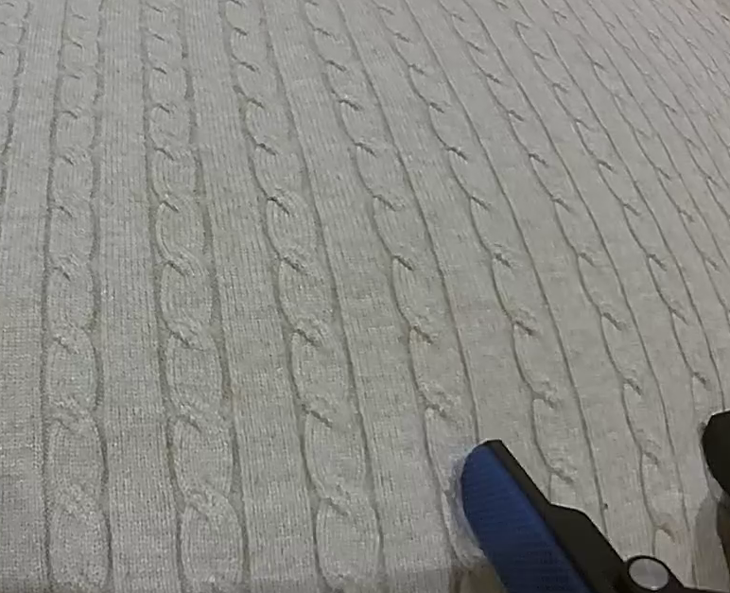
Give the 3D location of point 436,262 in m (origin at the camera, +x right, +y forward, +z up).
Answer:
(0.018, 0.145, 0.008)

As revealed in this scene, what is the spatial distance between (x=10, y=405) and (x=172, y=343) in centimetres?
3.8

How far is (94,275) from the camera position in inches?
4.95

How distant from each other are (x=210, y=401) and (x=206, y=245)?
4.0 cm

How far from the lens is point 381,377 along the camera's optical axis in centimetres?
12.7

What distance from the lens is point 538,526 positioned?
88mm

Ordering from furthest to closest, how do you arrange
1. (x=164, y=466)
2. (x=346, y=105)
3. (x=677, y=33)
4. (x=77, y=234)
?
(x=677, y=33) > (x=346, y=105) > (x=77, y=234) > (x=164, y=466)

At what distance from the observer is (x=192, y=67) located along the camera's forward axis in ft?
0.548

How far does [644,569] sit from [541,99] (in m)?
0.159

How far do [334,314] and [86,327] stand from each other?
0.184ft

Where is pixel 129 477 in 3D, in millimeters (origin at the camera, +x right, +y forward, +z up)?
(-45, 105, -36)

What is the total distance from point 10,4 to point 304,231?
15.5cm

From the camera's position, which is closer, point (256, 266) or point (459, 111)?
point (256, 266)

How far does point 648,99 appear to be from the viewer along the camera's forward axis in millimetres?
209

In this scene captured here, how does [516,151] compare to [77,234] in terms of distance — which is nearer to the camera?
[77,234]

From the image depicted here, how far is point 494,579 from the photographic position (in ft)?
0.361

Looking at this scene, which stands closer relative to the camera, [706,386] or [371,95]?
[706,386]

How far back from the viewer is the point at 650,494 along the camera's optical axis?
0.126 meters

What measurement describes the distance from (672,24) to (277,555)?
30.9 cm

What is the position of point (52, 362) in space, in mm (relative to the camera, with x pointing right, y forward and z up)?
(-67, 113, -15)

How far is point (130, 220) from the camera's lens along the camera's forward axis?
0.442ft

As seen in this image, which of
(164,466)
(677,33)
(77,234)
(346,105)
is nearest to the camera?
(164,466)

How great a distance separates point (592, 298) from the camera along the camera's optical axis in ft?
0.494
